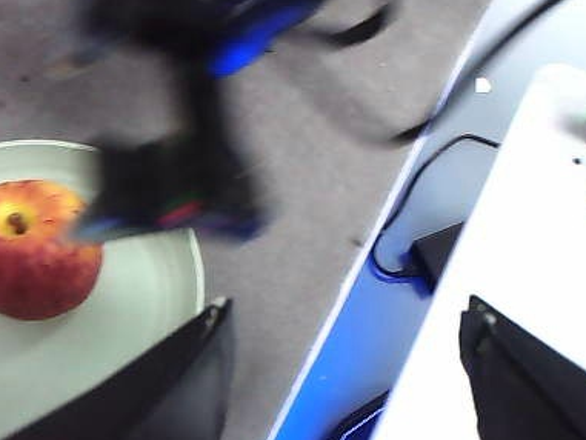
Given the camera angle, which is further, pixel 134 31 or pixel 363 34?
pixel 363 34

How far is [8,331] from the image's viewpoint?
415 mm

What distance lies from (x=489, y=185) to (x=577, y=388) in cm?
39.5

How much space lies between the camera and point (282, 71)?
0.507 meters

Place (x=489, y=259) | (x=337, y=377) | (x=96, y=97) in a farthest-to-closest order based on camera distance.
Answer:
(x=337, y=377)
(x=96, y=97)
(x=489, y=259)

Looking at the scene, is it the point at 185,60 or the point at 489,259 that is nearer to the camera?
the point at 185,60

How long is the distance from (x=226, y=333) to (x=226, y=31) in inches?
4.93

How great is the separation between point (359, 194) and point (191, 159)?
0.254 m

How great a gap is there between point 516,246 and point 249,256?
0.573ft

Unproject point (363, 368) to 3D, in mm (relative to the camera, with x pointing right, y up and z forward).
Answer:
(113, -235, 1117)

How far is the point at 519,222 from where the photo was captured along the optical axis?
461 mm

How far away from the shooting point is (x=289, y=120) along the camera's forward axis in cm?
48.9

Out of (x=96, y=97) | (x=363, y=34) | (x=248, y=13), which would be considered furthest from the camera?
(x=363, y=34)

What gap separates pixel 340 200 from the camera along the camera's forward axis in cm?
46.4

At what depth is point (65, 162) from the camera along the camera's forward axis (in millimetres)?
445

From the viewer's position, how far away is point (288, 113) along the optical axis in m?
0.492

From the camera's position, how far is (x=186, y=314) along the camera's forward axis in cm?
42.1

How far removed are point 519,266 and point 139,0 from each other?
32.1 cm

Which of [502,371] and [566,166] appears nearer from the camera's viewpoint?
[502,371]

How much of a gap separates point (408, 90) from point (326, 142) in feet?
0.259

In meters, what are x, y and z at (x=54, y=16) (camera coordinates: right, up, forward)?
(-0.171, 0.147, 0.513)

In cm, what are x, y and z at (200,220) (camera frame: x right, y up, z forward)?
(-2.9, 0.0, 22.8)

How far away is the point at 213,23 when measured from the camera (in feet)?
0.716
